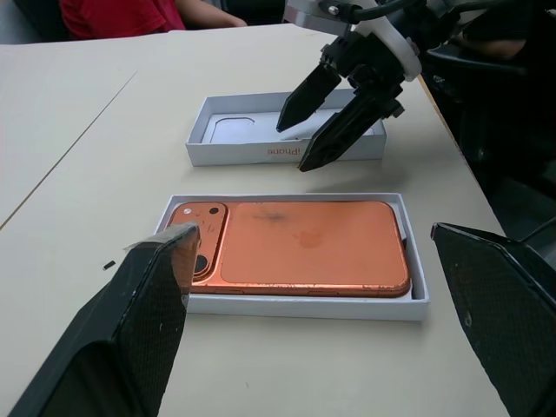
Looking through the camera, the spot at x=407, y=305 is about 198 millimeters away.
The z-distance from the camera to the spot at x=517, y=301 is 66 millimeters.
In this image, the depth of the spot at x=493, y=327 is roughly 73 millimeters.
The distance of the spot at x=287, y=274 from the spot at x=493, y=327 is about 146 millimeters.
